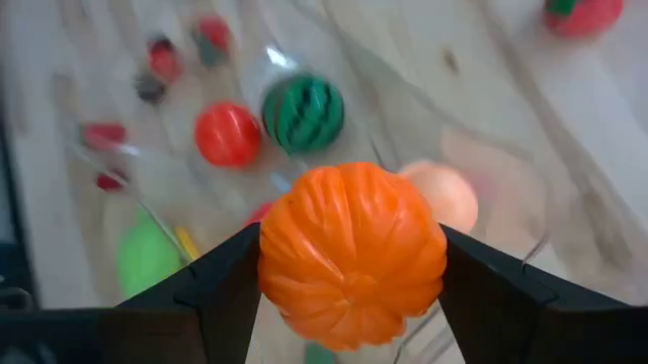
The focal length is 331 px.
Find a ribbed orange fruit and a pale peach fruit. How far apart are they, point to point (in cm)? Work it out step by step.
Ribbed orange fruit: pixel (353, 252), depth ≈ 7.9 cm
Pale peach fruit: pixel (445, 200), depth ≈ 20.8 cm
Difference in the image plane ≈ 7.0 cm
Depth difference = 20.8 - 7.9 = 12.9 cm
Straight-line distance = √(difference in the image plane² + depth difference²) = √(7.0² + 12.9²) = 14.7 cm
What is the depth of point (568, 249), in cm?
22.8
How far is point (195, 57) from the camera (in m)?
0.324
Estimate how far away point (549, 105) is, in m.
0.243
